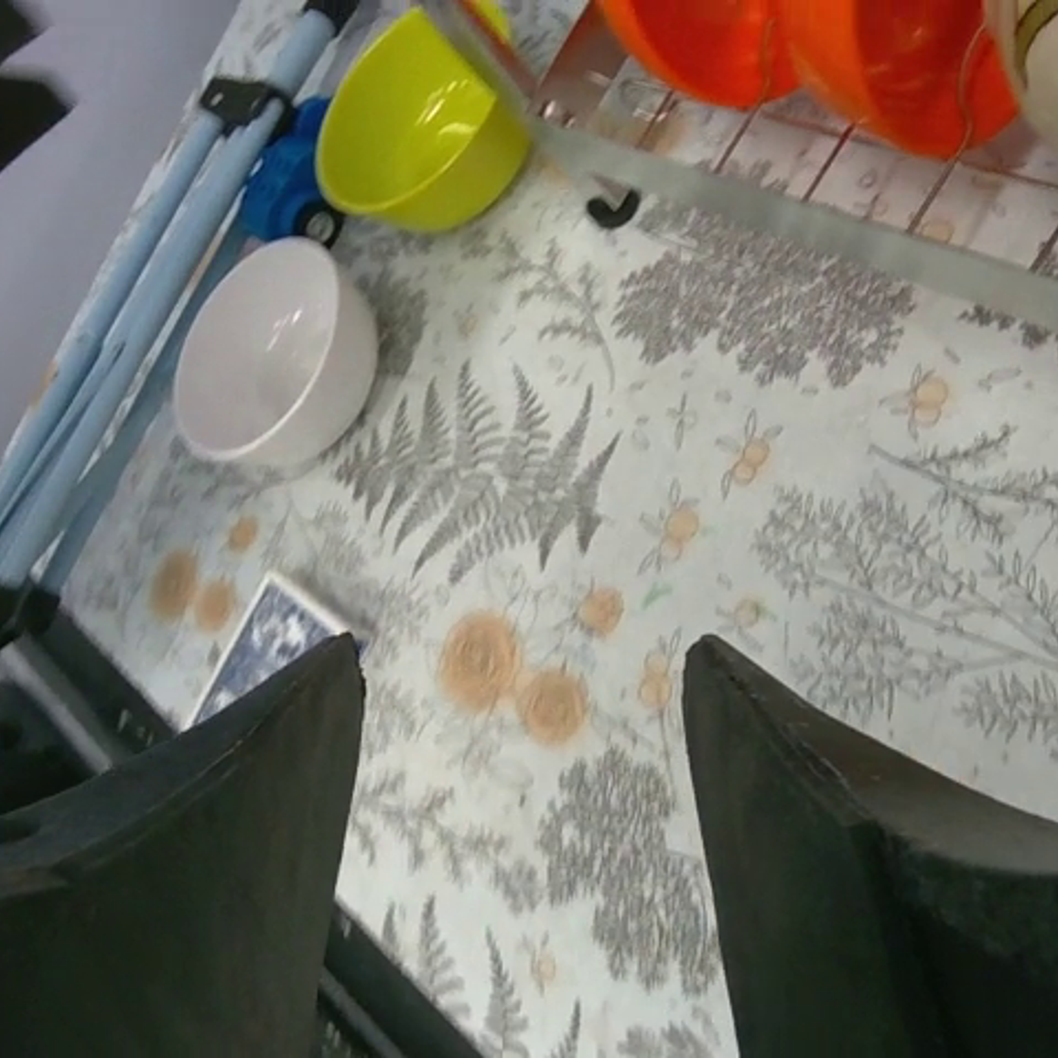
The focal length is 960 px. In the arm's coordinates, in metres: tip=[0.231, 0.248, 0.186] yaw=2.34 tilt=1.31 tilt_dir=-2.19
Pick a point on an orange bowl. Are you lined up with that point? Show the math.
Orange bowl: at (719, 60)
Going straight down, the gripper lands at: (863, 782)
Offset right in the picture ≈ 0.002 m
Offset up in the picture ≈ 0.236 m
Picture right, in the arm's axes = (cos(yaw), sin(yaw)) = (cos(2.34), sin(2.34)) = (-0.696, 0.718)
Picture up, in the arm's axes = (-sin(yaw), cos(yaw)) = (-0.718, -0.696)
Move = offset right * picture right + offset up * picture up = 0.002 * (-0.696, 0.718) + 0.236 * (-0.718, -0.696) = (-0.171, -0.163) m
Target = tip + move = (0.231, 0.248) + (-0.171, -0.163) = (0.060, 0.085) m
Distance to move = sqrt((-0.171)^2 + (-0.163)^2) = 0.236 m
Lined up (within 0.02 m)? 0.236 >= 0.02, so no
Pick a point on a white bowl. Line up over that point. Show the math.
White bowl: at (278, 362)
Going straight down, the gripper lands at: (863, 782)
Offset right in the picture ≈ -0.258 m
Offset up in the picture ≈ 0.228 m
Picture right, in the arm's axes = (cos(yaw), sin(yaw)) = (cos(2.34), sin(2.34)) = (-0.696, 0.718)
Picture up, in the arm's axes = (-sin(yaw), cos(yaw)) = (-0.718, -0.696)
Move = offset right * picture right + offset up * picture up = -0.258 * (-0.696, 0.718) + 0.228 * (-0.718, -0.696) = (0.016, -0.344) m
Target = tip + move = (0.231, 0.248) + (0.016, -0.344) = (0.247, -0.096) m
Distance to move = sqrt(0.016^2 + (-0.344)^2) = 0.344 m
Lined up before the move (within 0.02 m)? 0.344 >= 0.02, so no
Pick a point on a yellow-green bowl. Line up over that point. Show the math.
Yellow-green bowl: at (435, 131)
Going straight down, the gripper lands at: (863, 782)
Offset right in the picture ≈ -0.164 m
Offset up in the picture ≈ 0.333 m
Picture right, in the arm's axes = (cos(yaw), sin(yaw)) = (cos(2.34), sin(2.34)) = (-0.696, 0.718)
Picture up, in the arm's axes = (-sin(yaw), cos(yaw)) = (-0.718, -0.696)
Move = offset right * picture right + offset up * picture up = -0.164 * (-0.696, 0.718) + 0.333 * (-0.718, -0.696) = (-0.125, -0.350) m
Target = tip + move = (0.231, 0.248) + (-0.125, -0.350) = (0.106, -0.102) m
Distance to move = sqrt((-0.125)^2 + (-0.350)^2) = 0.372 m
Lined up before the move (within 0.02 m)? 0.372 >= 0.02, so no
